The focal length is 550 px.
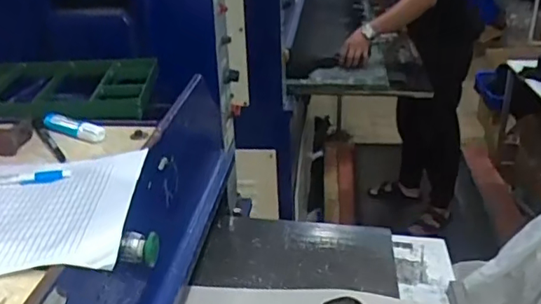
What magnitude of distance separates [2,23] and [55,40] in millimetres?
111

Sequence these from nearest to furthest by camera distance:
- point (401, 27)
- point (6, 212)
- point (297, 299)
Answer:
1. point (6, 212)
2. point (297, 299)
3. point (401, 27)

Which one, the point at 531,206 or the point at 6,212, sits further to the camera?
the point at 531,206

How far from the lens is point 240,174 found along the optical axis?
1.928 metres

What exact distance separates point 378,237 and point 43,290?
0.737 metres

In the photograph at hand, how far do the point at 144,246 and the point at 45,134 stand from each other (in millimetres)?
230

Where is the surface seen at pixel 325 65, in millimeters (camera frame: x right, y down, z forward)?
(190, -298, 1886)

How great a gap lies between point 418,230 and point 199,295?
185.5 cm

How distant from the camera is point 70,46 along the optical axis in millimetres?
1089

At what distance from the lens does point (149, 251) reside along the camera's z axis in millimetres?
626

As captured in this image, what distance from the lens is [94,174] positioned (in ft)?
1.957

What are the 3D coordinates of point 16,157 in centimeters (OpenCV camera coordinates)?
(-32.0, 0.7, 68.9)

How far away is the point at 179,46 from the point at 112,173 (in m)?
0.519

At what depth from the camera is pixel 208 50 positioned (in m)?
1.061

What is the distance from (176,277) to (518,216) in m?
2.337

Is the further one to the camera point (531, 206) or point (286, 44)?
point (531, 206)

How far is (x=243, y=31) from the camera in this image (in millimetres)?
1694

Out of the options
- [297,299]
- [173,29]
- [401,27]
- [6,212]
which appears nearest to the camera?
[6,212]

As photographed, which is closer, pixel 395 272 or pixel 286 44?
pixel 395 272

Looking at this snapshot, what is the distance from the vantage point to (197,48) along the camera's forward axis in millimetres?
1061

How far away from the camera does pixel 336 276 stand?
94.5 cm

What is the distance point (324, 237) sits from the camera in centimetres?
106.6

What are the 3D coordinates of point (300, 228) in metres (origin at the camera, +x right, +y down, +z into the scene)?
(0.060, 0.151, 1.078)
